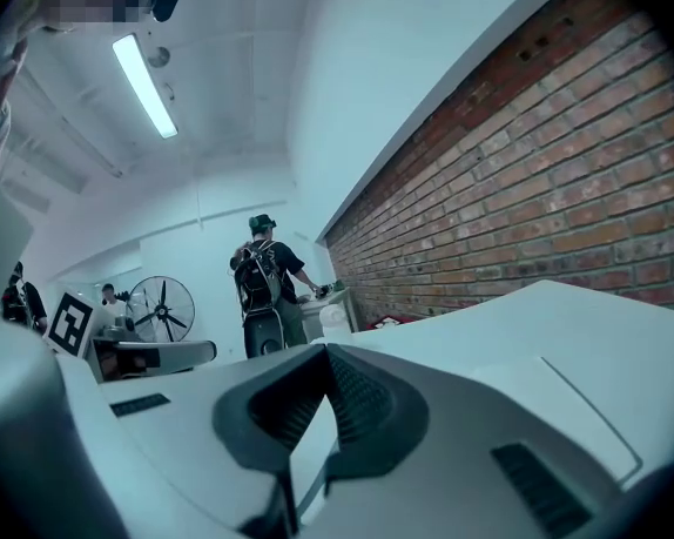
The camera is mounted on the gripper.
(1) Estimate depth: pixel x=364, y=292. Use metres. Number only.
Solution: 1.6
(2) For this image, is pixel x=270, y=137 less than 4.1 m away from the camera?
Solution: yes
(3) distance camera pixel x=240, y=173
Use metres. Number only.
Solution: 2.2
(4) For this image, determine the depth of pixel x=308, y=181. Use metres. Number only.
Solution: 1.8
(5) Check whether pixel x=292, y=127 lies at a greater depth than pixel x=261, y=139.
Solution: no
